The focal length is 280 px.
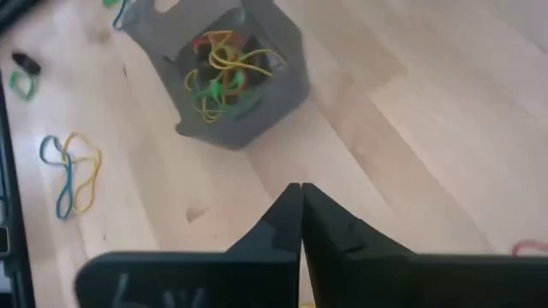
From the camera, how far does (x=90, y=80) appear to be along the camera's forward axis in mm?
420

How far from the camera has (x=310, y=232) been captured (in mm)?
86

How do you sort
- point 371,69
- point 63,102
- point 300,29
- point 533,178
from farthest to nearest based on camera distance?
point 63,102, point 300,29, point 371,69, point 533,178

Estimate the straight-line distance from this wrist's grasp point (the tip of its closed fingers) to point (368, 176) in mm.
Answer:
172

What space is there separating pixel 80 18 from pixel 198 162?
1.225 feet

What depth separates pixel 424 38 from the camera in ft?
0.92

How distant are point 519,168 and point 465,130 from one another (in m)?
0.05

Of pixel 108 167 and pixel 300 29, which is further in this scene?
pixel 108 167

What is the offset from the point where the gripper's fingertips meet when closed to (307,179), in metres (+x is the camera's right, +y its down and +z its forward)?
(0.024, 0.007, 0.170)

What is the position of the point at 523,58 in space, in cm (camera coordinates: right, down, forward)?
(22.4, -8.5, 24.7)

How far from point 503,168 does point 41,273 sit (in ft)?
1.72

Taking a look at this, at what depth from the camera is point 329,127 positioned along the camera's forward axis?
0.29 meters

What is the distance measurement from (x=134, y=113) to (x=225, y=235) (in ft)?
0.70

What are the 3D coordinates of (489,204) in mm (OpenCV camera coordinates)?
(178, 43, 227)

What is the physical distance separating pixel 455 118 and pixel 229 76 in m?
0.23

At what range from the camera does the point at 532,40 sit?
0.815 ft

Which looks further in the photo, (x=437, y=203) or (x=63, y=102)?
(x=63, y=102)

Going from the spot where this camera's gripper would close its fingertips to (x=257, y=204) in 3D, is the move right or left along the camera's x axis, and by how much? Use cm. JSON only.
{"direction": "left", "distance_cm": 2.7}

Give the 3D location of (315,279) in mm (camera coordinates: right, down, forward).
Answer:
(13, 38, 84)

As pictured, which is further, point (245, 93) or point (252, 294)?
point (245, 93)

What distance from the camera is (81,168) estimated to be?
1.239 feet

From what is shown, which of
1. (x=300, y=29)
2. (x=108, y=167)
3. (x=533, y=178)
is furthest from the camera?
(x=108, y=167)

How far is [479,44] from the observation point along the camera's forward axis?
0.26m

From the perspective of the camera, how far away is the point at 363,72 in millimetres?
290

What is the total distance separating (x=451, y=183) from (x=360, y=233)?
21.8 centimetres

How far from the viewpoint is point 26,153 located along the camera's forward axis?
1.386 feet

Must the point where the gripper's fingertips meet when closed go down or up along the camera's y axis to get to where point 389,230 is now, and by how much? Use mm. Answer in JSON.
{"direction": "down", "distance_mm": 50}
